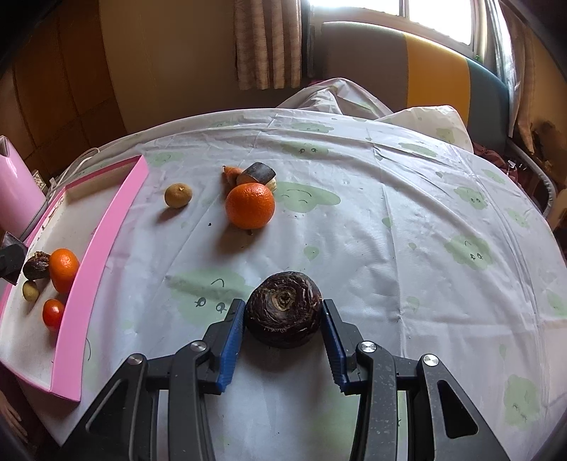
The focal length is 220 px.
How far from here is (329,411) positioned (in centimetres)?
8.8

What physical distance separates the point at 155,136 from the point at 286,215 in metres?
0.366

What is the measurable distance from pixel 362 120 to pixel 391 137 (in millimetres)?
86

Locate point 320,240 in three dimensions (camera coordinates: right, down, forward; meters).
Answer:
(0.030, -0.006, 0.168)

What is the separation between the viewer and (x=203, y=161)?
0.867ft

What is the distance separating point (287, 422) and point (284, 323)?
0.182ft

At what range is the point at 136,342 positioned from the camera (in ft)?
0.370

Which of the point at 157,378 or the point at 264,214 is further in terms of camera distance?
the point at 264,214

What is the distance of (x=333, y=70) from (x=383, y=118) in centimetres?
45.3

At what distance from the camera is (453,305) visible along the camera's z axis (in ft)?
0.395

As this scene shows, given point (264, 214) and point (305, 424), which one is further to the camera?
point (264, 214)

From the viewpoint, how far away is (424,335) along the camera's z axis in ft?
0.362

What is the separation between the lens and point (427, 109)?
0.405m

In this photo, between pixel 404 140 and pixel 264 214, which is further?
pixel 404 140

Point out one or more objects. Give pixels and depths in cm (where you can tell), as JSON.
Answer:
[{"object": "dark water chestnut", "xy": [284, 309]}, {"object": "tablecloth", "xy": [408, 231], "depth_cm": 17.0}]

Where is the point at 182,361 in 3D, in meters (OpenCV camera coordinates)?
(-0.036, 0.042, 0.066)

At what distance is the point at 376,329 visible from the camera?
4.63 inches

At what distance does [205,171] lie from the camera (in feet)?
0.810
